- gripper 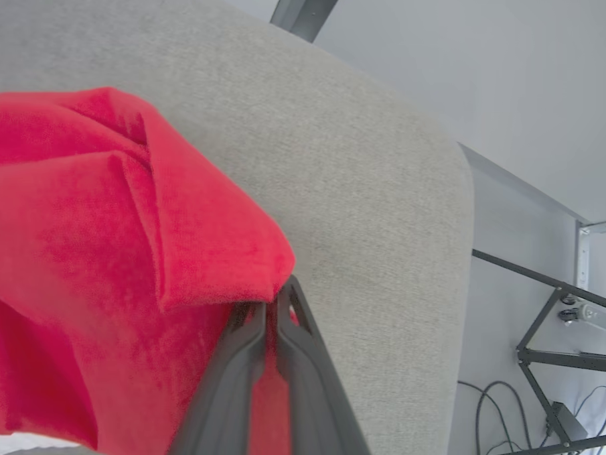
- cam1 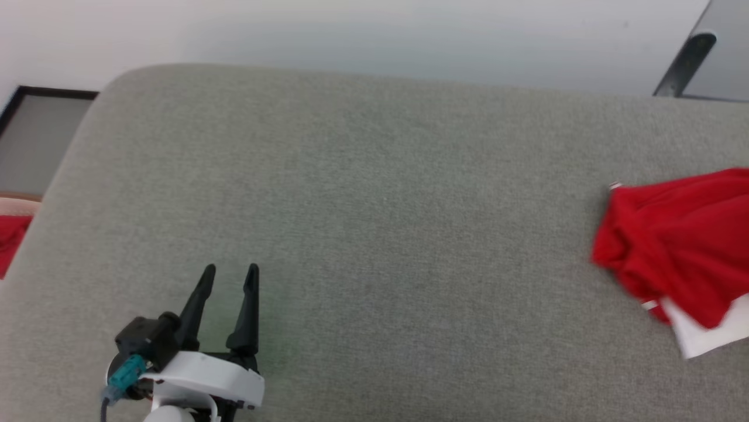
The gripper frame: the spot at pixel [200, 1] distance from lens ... 10 in.
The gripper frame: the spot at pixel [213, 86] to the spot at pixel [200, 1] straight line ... 3 in.
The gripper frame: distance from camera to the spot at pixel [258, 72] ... 11 in.
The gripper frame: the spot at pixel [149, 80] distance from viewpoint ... 9 in.
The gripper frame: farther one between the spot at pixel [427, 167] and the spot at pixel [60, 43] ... The spot at pixel [427, 167].
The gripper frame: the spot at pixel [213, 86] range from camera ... 10 in.
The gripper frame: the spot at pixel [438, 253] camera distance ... 13 in.
